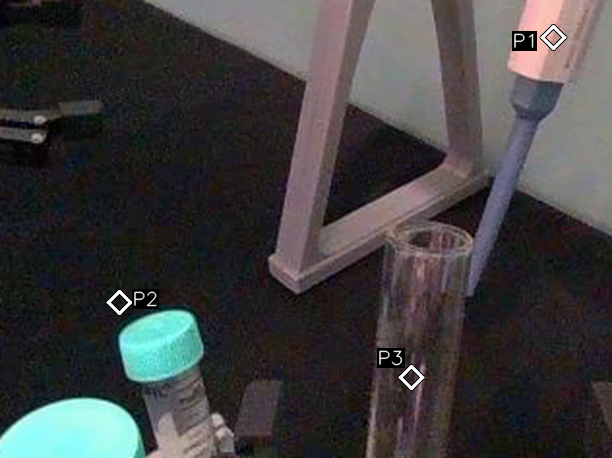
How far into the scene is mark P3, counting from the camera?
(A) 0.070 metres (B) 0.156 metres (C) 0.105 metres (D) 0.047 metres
B
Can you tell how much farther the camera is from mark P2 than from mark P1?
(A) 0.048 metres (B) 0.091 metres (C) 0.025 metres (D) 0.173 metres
D
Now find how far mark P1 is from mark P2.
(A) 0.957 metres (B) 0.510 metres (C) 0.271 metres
C
